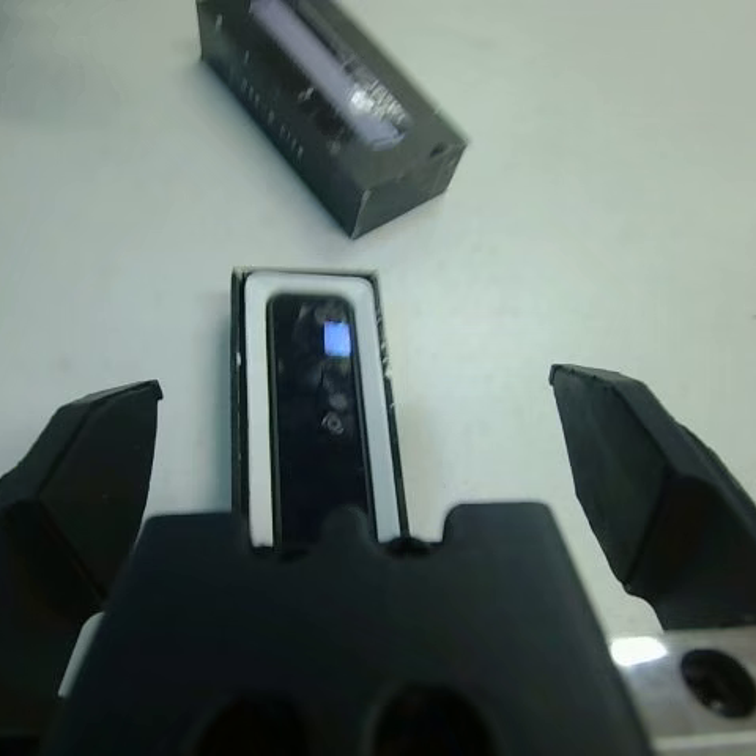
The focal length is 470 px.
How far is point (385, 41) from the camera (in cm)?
23.7
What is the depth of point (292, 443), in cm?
13.7
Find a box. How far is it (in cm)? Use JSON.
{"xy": [353, 126], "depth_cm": 18.0}
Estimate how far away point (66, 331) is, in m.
0.159
